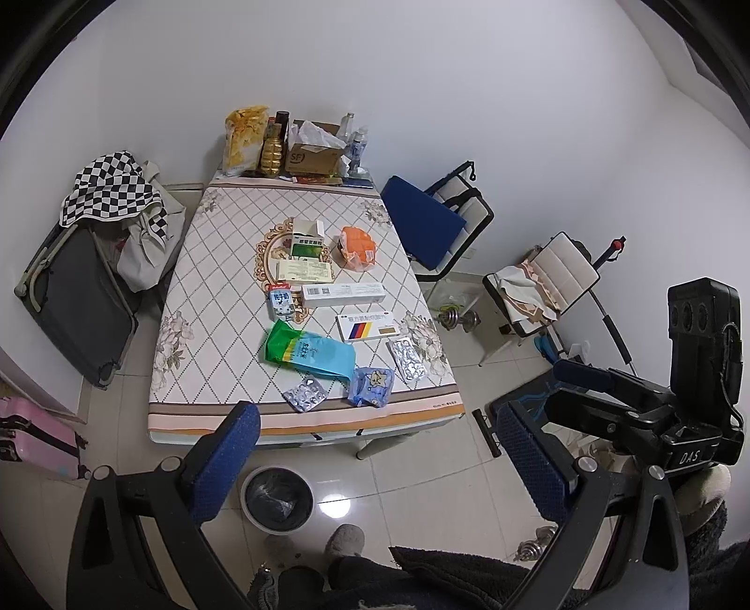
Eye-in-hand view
Would getting the waste bin located at column 278, row 500 to the blue wrapper located at column 371, row 386 involve moving it closer to the camera or farther from the camera?
Answer: closer
Is the blister pack supposed to come closer to the camera or go farther from the camera to get to the orange wrapper located at column 359, row 247?
Answer: farther
Which way, up or down in the image, would the blister pack have to slide to end up at the waste bin located at column 278, row 500?
Answer: down
Is the blue wrapper located at column 371, row 386 thinner than 8 inches across? Yes or no?
Answer: yes
With respect to the image's vertical axis, is the waste bin located at column 278, row 500 displaced down or up from the orange wrapper located at column 359, row 247?
Answer: down
Does the orange wrapper located at column 359, row 247 measure wider than 6 inches? Yes or no?
Answer: no
I need the image direction: is the green-and-blue bag located at column 310, row 354 up or down from the waste bin located at column 278, row 500 in this shot?
Answer: up
Up or down in the image: which way must the blue wrapper located at column 371, row 386 move to reach the waste bin located at column 278, row 500?
Answer: down
